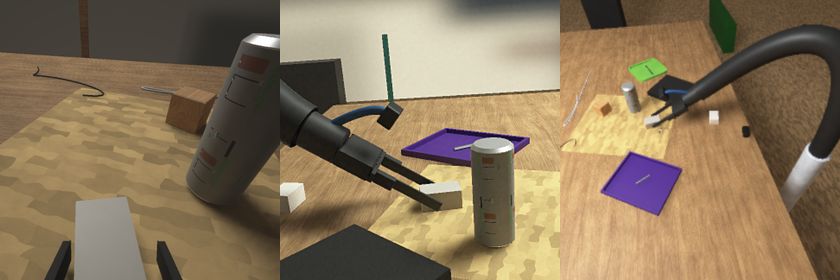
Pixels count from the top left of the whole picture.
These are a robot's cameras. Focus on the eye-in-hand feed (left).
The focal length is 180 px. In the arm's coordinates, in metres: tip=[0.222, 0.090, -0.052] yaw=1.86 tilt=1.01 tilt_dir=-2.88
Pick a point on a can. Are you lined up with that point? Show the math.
Can: at (240, 124)
Spot straight below the gripper: (113, 258)
Offset right in the image ≈ 0.083 m
Offset up in the image ≈ 0.055 m
Image right, in the arm's axes = (cos(yaw), sin(yaw)) = (cos(1.86), sin(1.86)) = (-0.285, 0.958)
Image up, in the arm's axes = (-sin(yaw), cos(yaw)) = (-0.958, -0.285)
Move = offset right × image right + offset up × image up = 0.083 × (-0.285, 0.958) + 0.055 × (-0.958, -0.285) = (-0.076, 0.064) m
New position = tip + move = (0.222, 0.090) + (-0.076, 0.064) = (0.146, 0.154) m
Distance to move = √((-0.076)² + 0.064²) = 0.099 m
Lined up (within 0.02 m)? 0.099 ≥ 0.02, so no
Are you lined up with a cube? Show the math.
Cube: at (190, 108)
Spot straight below the gripper: (113, 258)
Offset right in the image ≈ 0.106 m
Offset up in the image ≈ 0.189 m
Image right, in the arm's axes = (cos(yaw), sin(yaw)) = (cos(1.86), sin(1.86)) = (-0.285, 0.958)
Image up, in the arm's axes = (-sin(yaw), cos(yaw)) = (-0.958, -0.285)
Move = offset right × image right + offset up × image up = 0.106 × (-0.285, 0.958) + 0.189 × (-0.958, -0.285) = (-0.211, 0.048) m
New position = tip + move = (0.222, 0.090) + (-0.211, 0.048) = (0.011, 0.138) m
Distance to move = √((-0.211)² + 0.048²) = 0.216 m
Lined up (within 0.02 m)? 0.216 ≥ 0.02, so no
